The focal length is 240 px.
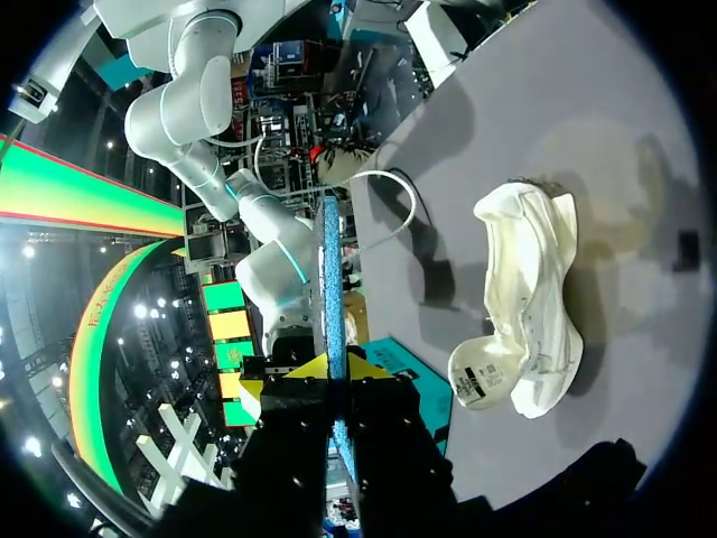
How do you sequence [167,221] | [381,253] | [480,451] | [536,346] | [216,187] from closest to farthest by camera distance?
[536,346] < [480,451] < [216,187] < [381,253] < [167,221]

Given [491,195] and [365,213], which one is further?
[365,213]

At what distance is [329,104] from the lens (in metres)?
2.412

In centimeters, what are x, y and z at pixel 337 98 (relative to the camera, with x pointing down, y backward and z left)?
(-208.2, -236.0, 15.4)

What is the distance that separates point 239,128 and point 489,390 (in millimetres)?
2899

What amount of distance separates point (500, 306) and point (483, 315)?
0.521 ft

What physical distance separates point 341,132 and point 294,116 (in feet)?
1.974

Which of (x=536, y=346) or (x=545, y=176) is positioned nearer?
(x=536, y=346)

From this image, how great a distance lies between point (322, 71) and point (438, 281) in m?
4.567

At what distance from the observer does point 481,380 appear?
183 millimetres

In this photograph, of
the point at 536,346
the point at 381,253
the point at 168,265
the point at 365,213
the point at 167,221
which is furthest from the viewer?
the point at 168,265

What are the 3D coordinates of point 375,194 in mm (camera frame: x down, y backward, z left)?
(-238, -737, -82)

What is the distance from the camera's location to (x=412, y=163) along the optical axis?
1.602 feet

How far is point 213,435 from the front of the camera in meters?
4.786

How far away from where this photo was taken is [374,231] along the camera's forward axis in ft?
2.642

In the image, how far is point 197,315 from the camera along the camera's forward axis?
219.44 inches

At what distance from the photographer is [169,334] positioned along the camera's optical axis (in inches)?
182.05

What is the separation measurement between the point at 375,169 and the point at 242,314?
6.427m

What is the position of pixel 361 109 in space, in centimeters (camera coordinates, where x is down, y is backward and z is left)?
(-190.6, -238.7, -13.1)

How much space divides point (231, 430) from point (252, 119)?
7980 mm

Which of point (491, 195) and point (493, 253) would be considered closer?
point (491, 195)

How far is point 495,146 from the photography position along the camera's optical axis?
0.848ft

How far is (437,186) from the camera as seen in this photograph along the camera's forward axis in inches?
16.67
